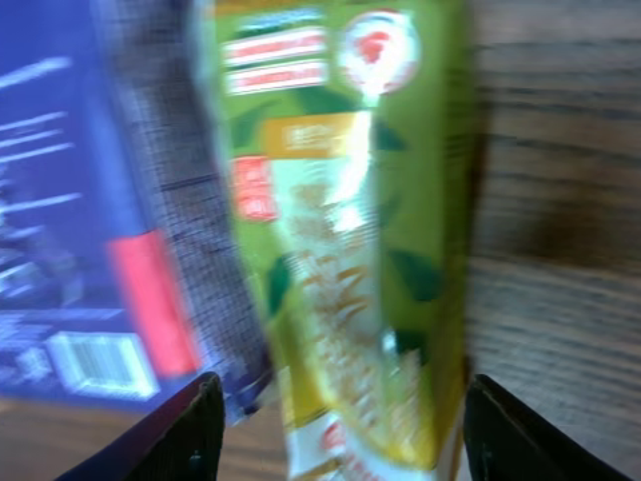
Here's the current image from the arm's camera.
Question: To increase the gap between the crinkled blue packet at 80,271 and the green packet at 335,84 by moving only the crinkled blue packet at 80,271, do I sweep it left or right in the image?
Answer: left

Question: Supposing the image were spun a quarter turn four times, would the green packet at 335,84 lie to the right or left of the crinkled blue packet at 80,271?
Answer: right

